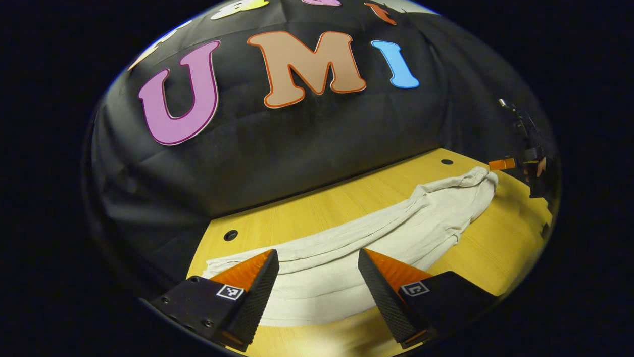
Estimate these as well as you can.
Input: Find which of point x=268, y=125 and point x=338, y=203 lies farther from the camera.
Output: point x=338, y=203
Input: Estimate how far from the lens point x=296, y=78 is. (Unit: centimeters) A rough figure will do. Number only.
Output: 36
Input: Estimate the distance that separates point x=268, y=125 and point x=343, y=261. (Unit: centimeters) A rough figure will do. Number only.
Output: 41
